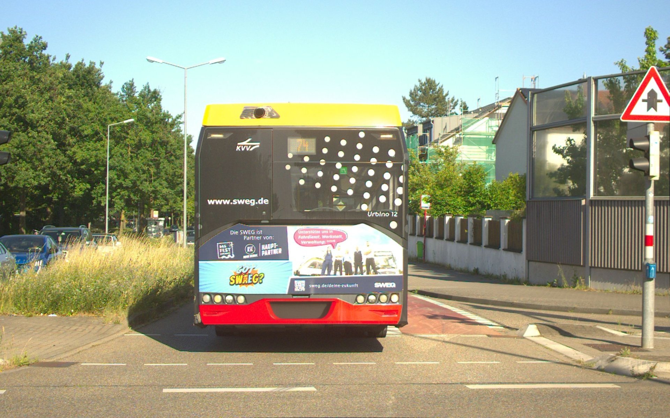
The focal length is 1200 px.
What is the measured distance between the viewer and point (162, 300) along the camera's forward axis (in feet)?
66.1

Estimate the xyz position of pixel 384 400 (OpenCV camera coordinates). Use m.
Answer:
(0.48, 1.81, 11.10)

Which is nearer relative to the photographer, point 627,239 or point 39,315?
point 39,315

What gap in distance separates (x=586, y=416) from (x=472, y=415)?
95cm

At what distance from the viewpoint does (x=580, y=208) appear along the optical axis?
31.7 metres

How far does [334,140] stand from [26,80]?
67.2 meters

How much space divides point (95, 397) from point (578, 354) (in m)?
7.19

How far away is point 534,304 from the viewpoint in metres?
27.4

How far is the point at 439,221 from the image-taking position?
53666mm

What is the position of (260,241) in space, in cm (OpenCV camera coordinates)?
(-83, 43, 1372)

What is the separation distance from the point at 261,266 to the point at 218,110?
6.19 feet

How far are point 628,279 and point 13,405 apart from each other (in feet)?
71.0

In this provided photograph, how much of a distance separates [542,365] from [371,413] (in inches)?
179

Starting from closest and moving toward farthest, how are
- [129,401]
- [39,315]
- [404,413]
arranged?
1. [404,413]
2. [129,401]
3. [39,315]

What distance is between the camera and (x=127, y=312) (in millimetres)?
19404

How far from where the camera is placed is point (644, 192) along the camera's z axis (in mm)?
29440

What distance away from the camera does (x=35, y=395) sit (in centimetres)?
1137

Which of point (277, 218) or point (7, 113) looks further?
point (7, 113)

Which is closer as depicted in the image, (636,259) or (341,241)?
(341,241)

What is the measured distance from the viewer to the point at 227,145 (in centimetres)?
1379

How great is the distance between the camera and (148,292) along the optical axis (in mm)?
20813

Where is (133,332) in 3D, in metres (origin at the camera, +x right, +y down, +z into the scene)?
(-3.05, 1.94, 18.24)

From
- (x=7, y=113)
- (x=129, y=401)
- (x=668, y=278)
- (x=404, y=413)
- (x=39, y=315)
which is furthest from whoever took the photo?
(x=7, y=113)
